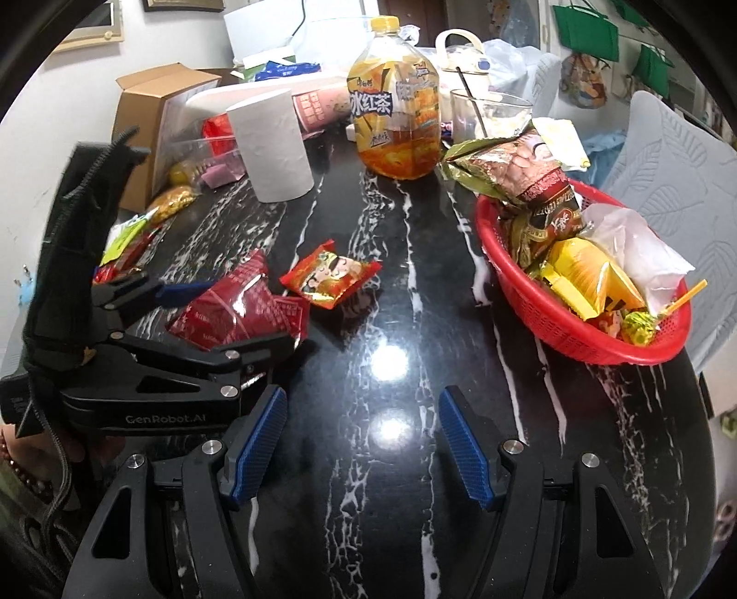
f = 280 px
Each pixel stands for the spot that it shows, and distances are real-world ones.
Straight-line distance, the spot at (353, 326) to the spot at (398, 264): 6.5 cm.
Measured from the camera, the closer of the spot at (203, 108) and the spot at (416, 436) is the spot at (416, 436).
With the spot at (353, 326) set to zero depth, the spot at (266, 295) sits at -2.8 cm.
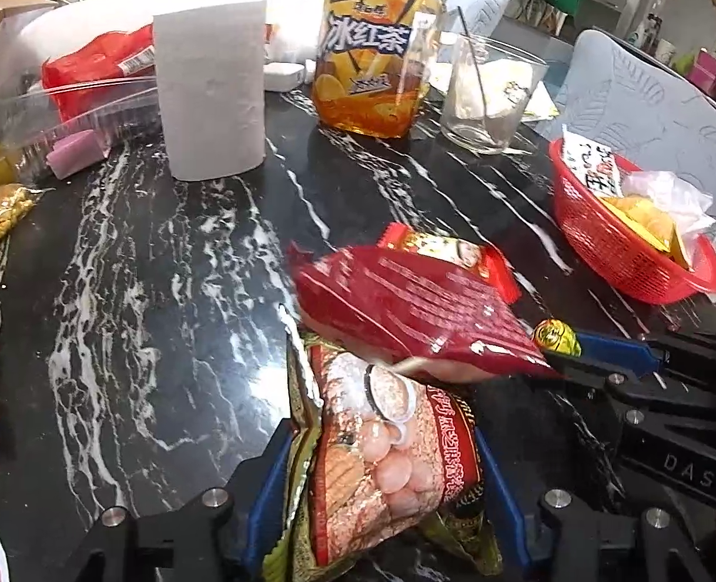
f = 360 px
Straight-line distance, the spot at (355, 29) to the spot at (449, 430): 28.4 cm.
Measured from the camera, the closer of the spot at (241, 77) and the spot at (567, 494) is the spot at (567, 494).
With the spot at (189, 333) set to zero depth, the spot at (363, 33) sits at 7.3 cm.
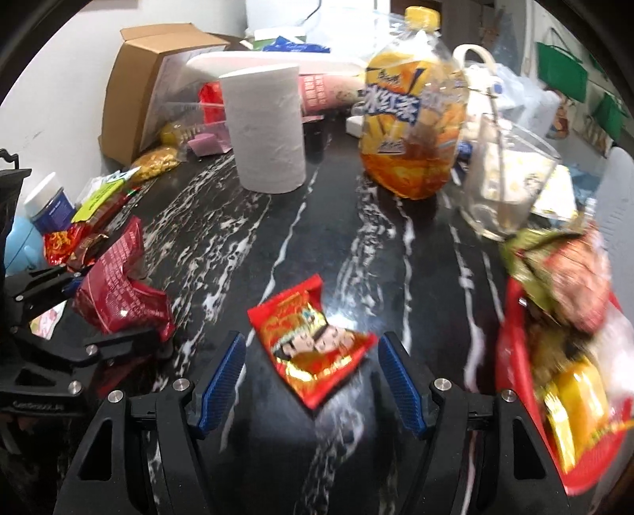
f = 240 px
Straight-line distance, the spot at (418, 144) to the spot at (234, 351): 20.9 cm.
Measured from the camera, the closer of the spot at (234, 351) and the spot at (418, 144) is the spot at (234, 351).
